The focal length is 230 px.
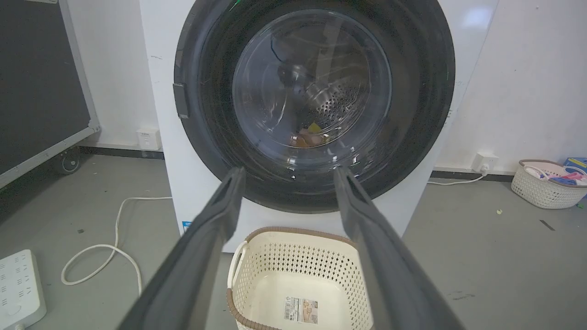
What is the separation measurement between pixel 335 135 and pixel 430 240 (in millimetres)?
598

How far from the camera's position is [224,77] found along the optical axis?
419 millimetres

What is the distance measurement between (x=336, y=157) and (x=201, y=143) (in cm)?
29.3

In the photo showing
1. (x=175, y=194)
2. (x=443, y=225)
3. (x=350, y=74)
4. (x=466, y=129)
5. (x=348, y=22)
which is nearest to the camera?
(x=348, y=22)

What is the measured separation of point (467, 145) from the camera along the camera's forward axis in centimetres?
109.1

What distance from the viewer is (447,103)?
393 millimetres

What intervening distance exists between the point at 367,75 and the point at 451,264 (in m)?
0.68

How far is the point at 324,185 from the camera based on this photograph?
1.606ft

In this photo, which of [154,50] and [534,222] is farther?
[534,222]

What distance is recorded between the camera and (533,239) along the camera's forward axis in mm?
813

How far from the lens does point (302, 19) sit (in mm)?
378

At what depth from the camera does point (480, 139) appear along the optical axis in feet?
3.52

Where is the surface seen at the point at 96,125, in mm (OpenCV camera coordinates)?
(-920, -163, 1026)

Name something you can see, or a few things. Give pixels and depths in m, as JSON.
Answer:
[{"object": "door", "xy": [312, 87], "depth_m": 0.462}]

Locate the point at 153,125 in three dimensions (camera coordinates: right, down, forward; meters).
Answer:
(-0.651, -0.162, 1.040)

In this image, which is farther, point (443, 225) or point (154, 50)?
point (443, 225)

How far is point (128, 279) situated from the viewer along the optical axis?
0.58m

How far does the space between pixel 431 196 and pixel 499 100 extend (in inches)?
21.09
